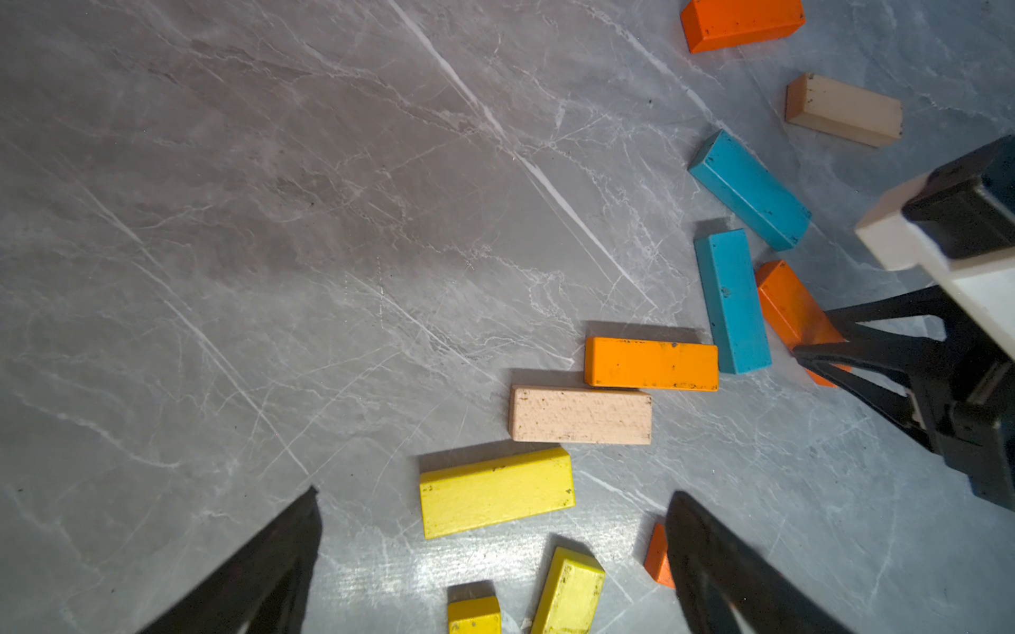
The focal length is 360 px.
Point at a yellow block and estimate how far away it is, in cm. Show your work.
Position in the image: (473, 496)
Edges: (422, 507), (572, 477)
Size in the image = √((572 - 422)² + (507 - 477)²) = 153 px
Physical size ≈ 8.6 cm
Distance = focal length · physical size / size in the image = 360 · 8.6 / 153 = 20.2 cm
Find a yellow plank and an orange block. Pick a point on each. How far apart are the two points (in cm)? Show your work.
Yellow plank: at (569, 602), depth ≈ 20.5 cm
Orange block: at (798, 320), depth ≈ 24.8 cm
Difference in the image plane ≈ 22.7 cm
Depth difference = 24.8 - 20.5 = 4.3 cm
Straight-line distance = √(difference in the image plane² + depth difference²) = √(22.7² + 4.3²) = 23.1 cm
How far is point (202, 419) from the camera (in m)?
0.19
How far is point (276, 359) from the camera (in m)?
0.20
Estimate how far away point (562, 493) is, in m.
0.21
